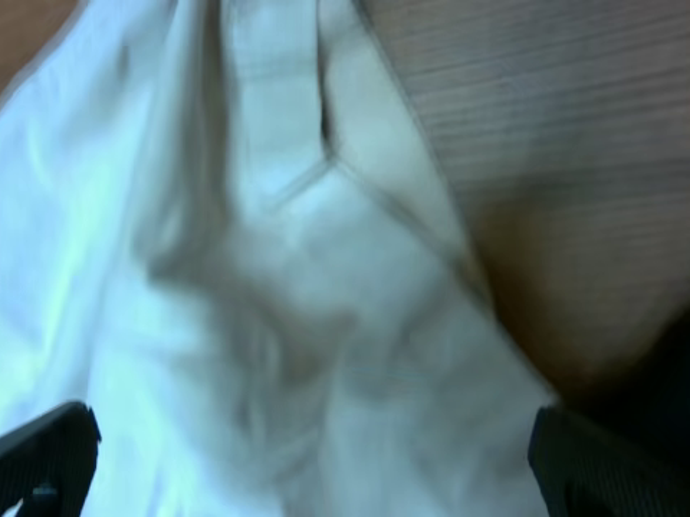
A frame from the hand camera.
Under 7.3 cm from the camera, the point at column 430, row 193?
no
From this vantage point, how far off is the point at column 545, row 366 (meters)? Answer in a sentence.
The point at column 545, row 366 lies at roughly 0.16 m from the camera.
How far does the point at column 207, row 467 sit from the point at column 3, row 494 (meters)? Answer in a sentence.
The point at column 3, row 494 and the point at column 207, row 467 are 0.13 m apart.
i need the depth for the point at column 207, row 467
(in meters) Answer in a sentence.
The point at column 207, row 467 is at a depth of 0.19 m.
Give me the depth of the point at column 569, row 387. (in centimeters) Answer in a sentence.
The point at column 569, row 387 appears at a camera distance of 15 cm.
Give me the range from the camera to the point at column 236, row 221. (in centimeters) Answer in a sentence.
The point at column 236, row 221 lies at roughly 17 cm from the camera.
